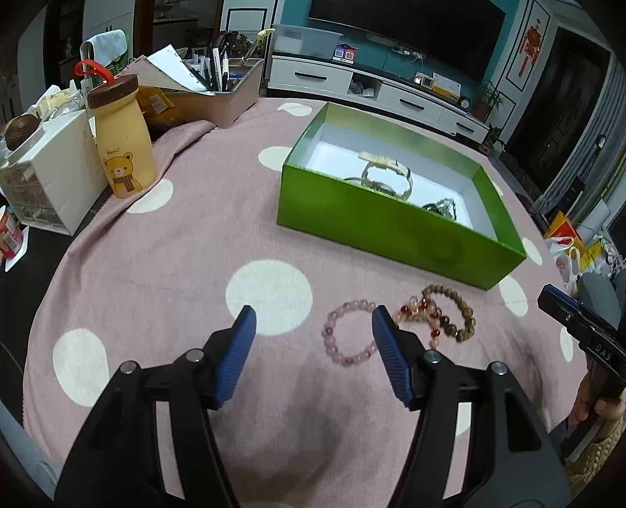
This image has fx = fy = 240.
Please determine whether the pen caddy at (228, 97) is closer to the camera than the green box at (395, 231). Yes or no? No
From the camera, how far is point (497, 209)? 259 mm
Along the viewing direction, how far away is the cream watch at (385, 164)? 253 mm
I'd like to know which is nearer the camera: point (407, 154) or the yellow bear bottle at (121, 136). The yellow bear bottle at (121, 136)
